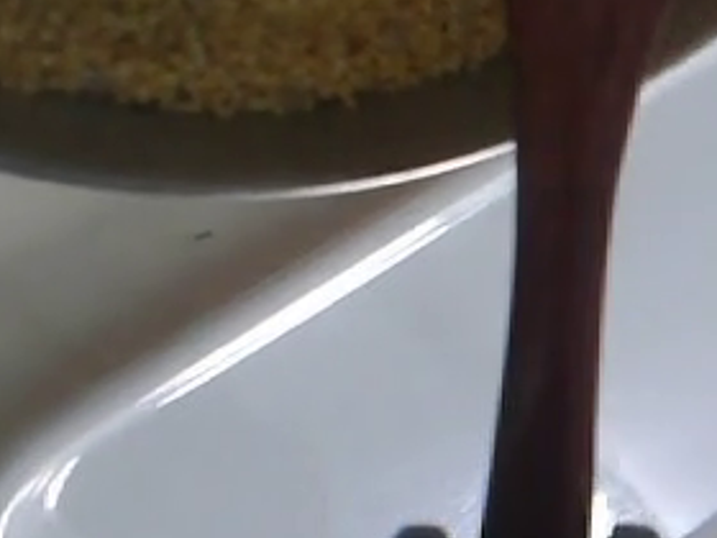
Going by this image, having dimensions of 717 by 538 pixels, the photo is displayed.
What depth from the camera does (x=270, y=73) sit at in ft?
0.413

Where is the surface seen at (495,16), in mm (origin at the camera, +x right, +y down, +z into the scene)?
(14, -27, 133)

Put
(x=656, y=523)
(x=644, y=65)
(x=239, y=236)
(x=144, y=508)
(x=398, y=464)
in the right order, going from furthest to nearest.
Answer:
(x=656, y=523) > (x=398, y=464) > (x=144, y=508) > (x=239, y=236) > (x=644, y=65)

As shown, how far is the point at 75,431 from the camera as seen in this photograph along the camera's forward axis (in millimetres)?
215

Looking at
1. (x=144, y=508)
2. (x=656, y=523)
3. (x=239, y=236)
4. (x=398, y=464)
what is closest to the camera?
(x=239, y=236)

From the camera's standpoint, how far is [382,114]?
13.0 centimetres

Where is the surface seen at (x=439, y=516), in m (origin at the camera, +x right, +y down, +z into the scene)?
(0.018, 0.055, 0.281)

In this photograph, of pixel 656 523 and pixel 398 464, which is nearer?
pixel 398 464

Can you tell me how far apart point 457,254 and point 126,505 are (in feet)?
0.246

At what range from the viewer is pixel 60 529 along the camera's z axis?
0.230 metres

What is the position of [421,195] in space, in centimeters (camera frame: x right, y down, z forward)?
(1.1, -1.3, 22.1)

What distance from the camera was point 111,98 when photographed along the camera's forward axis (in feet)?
0.400

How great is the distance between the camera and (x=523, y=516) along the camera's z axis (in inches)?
4.07

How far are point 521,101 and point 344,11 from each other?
25 mm

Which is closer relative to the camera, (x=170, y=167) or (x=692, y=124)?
(x=170, y=167)

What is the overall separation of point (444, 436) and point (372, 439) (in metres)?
0.018

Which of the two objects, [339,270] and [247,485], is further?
[247,485]

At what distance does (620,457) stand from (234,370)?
115 millimetres

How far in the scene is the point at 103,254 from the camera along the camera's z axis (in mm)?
205

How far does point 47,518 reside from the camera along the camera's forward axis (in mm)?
227

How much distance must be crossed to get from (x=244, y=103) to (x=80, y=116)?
0.016 m

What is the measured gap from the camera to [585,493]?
0.105m

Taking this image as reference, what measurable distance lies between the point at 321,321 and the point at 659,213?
0.251 ft
